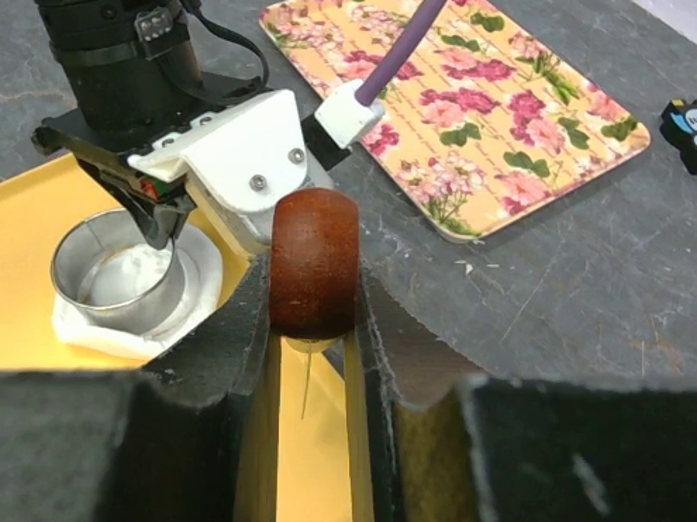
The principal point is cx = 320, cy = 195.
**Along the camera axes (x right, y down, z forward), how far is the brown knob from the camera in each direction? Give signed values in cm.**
(-0.1, 0.5, 10.3)

